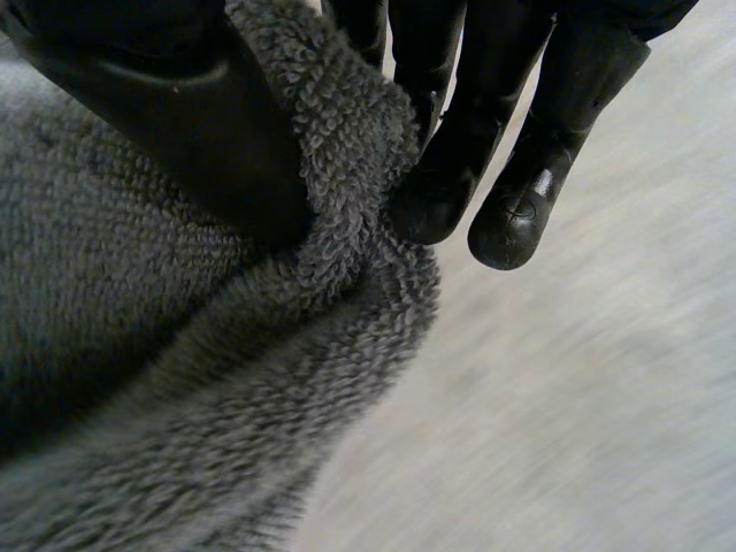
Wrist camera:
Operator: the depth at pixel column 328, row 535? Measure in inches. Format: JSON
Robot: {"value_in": 20.1}
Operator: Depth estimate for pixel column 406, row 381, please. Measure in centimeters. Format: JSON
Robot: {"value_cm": 53.4}
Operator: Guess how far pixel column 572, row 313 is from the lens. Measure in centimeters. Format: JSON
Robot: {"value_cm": 51.6}
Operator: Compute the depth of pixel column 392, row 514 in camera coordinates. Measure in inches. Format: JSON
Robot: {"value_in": 19.7}
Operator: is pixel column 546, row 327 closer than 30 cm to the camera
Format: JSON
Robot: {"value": false}
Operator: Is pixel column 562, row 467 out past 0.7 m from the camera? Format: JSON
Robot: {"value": false}
